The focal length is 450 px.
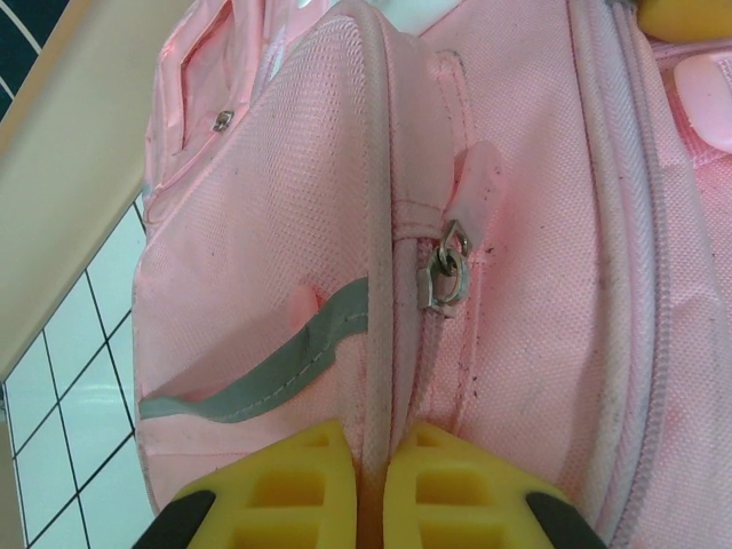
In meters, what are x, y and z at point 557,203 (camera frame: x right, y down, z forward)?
(0.046, -0.018, 0.108)

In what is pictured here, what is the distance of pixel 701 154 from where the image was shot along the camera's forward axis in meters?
0.115

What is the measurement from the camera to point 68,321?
0.483 metres

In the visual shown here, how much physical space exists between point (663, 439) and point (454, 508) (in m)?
0.061

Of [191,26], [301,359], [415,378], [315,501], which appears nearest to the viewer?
[315,501]

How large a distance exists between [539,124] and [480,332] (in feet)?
0.189

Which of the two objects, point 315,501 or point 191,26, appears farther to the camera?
point 191,26

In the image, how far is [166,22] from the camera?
38.0cm

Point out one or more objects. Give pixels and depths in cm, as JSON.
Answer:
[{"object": "metal zipper slider", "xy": [446, 276], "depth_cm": 9.6}, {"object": "grey strip", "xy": [287, 366], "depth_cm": 11.6}]

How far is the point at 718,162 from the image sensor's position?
0.116 m

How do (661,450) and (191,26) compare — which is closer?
(661,450)

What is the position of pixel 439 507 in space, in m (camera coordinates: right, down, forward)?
(0.010, 0.031, 0.060)

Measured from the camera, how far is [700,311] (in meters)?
0.100

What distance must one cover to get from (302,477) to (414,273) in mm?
44

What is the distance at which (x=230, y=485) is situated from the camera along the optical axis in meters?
0.066

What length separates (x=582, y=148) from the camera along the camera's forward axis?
11.0 centimetres

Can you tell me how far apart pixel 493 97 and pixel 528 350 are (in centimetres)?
7.2

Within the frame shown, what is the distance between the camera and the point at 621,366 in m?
0.093
